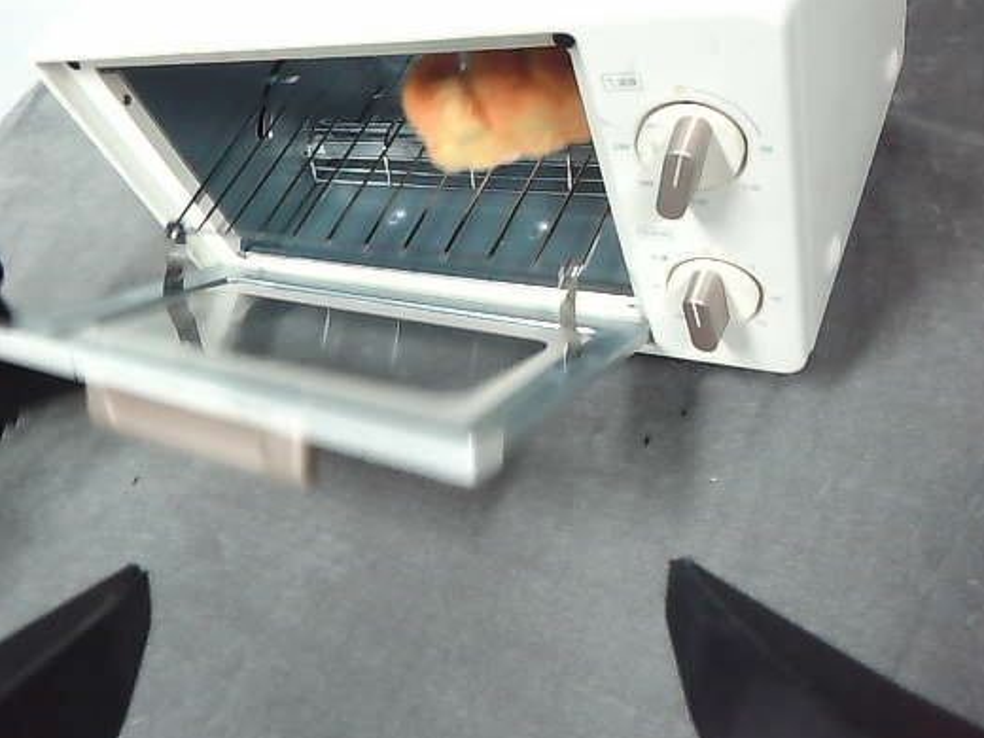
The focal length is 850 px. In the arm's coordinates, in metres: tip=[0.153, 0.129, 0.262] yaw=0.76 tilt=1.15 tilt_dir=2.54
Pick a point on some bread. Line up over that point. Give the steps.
Bread: at (496, 103)
Where the gripper would land: below the picture
Offset right in the picture ~ 0.003 m
Offset up in the picture ~ 0.255 m
Picture right, in the arm's axes = (cos(yaw), sin(yaw)) = (cos(0.76), sin(0.76)) = (0.725, 0.689)
Picture up, in the arm's axes = (-sin(yaw), cos(yaw)) = (-0.689, 0.725)
Move = offset right * picture right + offset up * picture up = 0.003 * (0.725, 0.689) + 0.255 * (-0.689, 0.725) = (-0.174, 0.187) m
Target = tip + move = (0.153, 0.129) + (-0.174, 0.187) = (-0.021, 0.316) m
Distance to move = sqrt((-0.174)**2 + 0.187**2) = 0.255 m
Lined up already (within 0.02 m)? 0.255 >= 0.02, so no
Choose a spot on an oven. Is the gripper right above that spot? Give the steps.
Oven: at (771, 48)
Where the gripper would land: below the picture
Offset right in the picture ~ 0.091 m
Offset up in the picture ~ 0.178 m
Picture right, in the arm's axes = (cos(yaw), sin(yaw)) = (cos(0.76), sin(0.76)) = (0.725, 0.689)
Picture up, in the arm's axes = (-sin(yaw), cos(yaw)) = (-0.689, 0.725)
Move = offset right * picture right + offset up * picture up = 0.091 * (0.725, 0.689) + 0.178 * (-0.689, 0.725) = (-0.057, 0.192) m
Target = tip + move = (0.153, 0.129) + (-0.057, 0.192) = (0.096, 0.321) m
Distance to move = sqrt((-0.057)**2 + 0.192**2) = 0.200 m
Lined up (within 0.02 m)? 0.200 >= 0.02, so no
